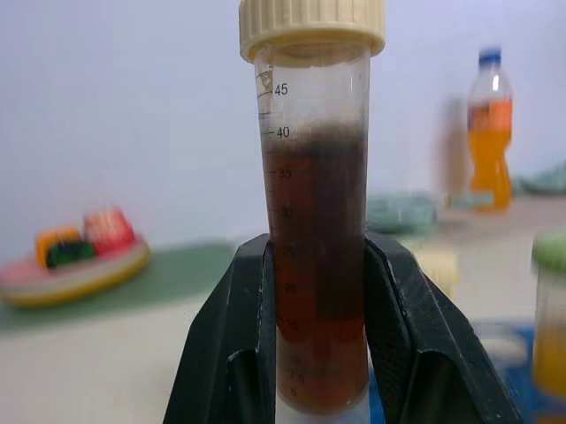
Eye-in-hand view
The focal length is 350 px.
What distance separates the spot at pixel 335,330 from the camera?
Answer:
About 0.085 metres
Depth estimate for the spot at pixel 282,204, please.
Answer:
About 0.080 metres
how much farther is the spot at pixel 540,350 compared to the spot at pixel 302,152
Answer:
About 0.088 metres
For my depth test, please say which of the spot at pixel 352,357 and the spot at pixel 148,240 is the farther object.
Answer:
The spot at pixel 148,240
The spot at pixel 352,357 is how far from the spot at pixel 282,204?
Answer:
About 0.044 metres
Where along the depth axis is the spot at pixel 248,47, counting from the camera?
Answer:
About 0.074 metres
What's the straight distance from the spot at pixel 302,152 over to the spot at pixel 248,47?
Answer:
About 0.025 metres
